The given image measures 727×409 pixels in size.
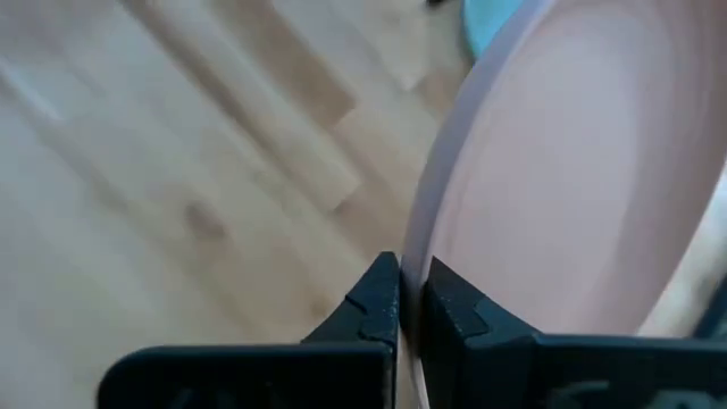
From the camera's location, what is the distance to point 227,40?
279mm

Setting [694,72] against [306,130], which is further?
[306,130]

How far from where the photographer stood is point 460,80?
33.4 centimetres

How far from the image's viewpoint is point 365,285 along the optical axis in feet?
0.27

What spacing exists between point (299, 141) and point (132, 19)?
0.14 meters

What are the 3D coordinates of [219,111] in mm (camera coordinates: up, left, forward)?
(69, 112, 272)

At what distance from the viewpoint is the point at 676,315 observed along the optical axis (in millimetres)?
376

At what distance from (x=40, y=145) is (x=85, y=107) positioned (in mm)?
37

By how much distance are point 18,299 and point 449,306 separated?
0.926 feet

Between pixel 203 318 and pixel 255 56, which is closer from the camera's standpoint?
pixel 203 318

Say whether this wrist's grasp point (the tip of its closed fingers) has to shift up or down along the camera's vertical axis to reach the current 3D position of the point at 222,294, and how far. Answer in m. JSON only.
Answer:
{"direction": "down", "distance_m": 0.045}

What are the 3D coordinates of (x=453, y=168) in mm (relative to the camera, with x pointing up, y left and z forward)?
(9, -19, 86)

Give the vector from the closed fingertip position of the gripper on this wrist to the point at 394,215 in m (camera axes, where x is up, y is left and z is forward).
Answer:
(0.010, -0.009, 0.193)

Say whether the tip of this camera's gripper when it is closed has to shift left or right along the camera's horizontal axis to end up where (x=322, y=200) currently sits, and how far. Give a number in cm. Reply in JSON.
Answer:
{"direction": "left", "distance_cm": 4.8}

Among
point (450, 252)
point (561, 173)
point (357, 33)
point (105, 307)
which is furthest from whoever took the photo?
point (357, 33)

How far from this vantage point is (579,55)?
0.12 metres

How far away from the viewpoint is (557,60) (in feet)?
0.39

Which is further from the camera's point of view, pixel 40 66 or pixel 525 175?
pixel 40 66

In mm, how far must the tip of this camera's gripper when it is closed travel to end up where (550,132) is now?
72

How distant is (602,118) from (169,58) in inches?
10.88

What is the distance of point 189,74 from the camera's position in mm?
269

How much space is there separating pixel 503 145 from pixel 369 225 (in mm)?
185

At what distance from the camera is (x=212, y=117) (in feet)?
0.89

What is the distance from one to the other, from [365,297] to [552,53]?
99 mm

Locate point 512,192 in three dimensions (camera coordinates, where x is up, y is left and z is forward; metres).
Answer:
(0.004, -0.050, 0.129)

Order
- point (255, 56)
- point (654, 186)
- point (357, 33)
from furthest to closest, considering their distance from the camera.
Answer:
point (357, 33) > point (255, 56) > point (654, 186)

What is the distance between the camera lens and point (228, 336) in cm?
25.8
